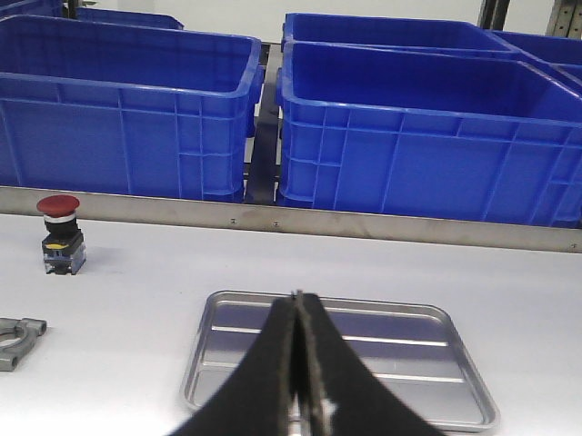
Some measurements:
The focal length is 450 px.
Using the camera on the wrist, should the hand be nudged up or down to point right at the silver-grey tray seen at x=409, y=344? Down, in its own frame.
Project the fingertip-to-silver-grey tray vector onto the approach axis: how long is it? Approx. 24.1 centimeters.
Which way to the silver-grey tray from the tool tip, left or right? For the silver-grey tray, it's right.
